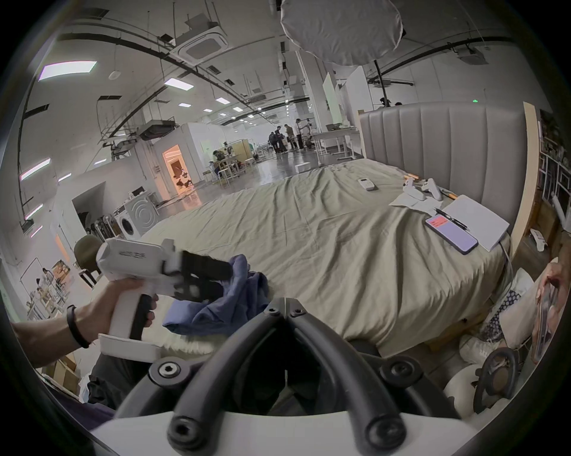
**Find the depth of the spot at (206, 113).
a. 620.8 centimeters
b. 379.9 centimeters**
a. 620.8 centimeters

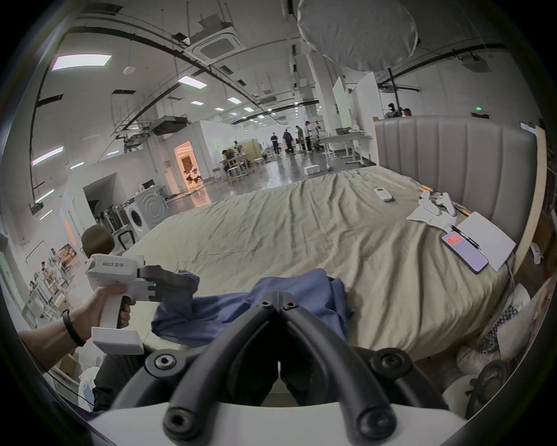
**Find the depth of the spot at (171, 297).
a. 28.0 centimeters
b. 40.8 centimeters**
a. 28.0 centimeters

